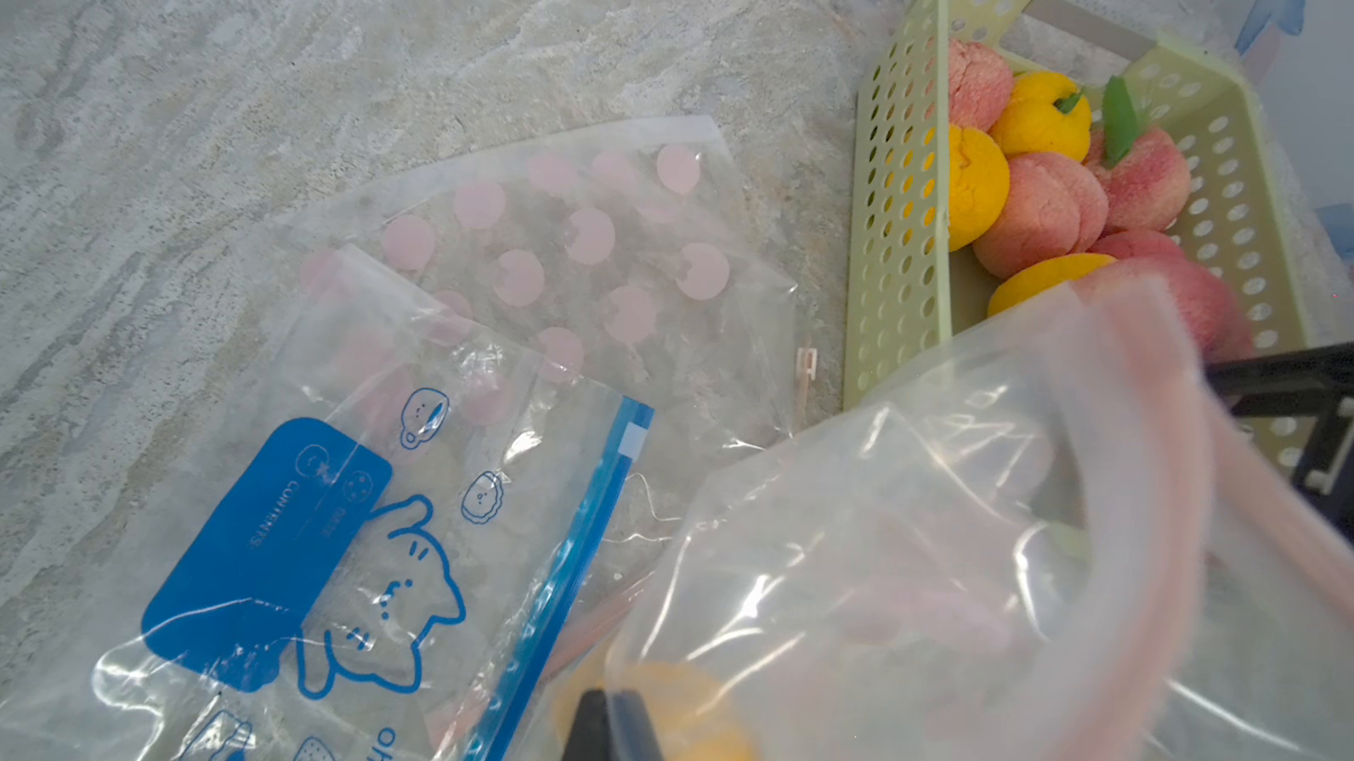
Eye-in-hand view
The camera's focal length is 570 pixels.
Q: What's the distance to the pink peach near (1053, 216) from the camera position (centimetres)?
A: 31 cm
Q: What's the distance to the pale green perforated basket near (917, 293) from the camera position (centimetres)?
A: 26 cm
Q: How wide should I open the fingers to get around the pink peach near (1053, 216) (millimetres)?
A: 52 mm
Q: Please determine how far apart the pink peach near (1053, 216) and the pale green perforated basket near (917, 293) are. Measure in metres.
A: 0.13 m
